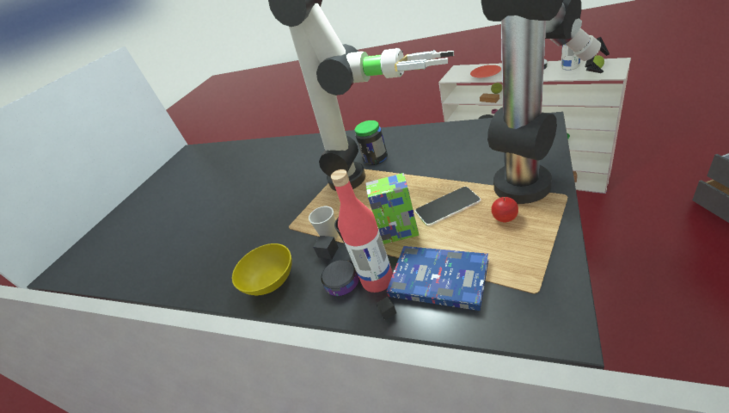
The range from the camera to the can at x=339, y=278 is 33.7in.
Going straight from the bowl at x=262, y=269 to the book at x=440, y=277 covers 18.4in.
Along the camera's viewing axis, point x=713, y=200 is 70.5in out.
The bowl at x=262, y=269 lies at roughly 38.9in from the camera.
